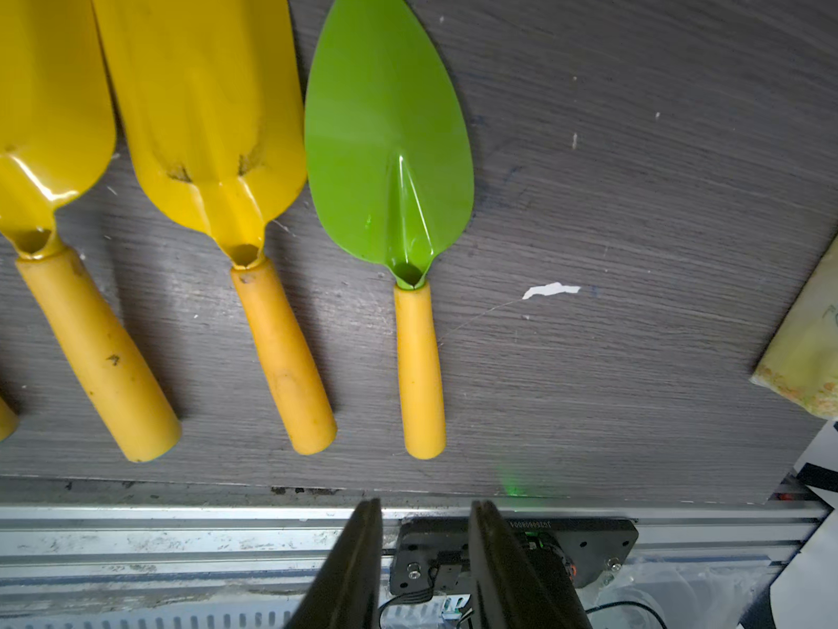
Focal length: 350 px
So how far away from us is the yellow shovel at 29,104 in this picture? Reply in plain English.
Roughly 4.6 inches from the viewpoint.
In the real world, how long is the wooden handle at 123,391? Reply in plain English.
Maybe 3.7 inches.
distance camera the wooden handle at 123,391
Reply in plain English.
About 6.1 inches.
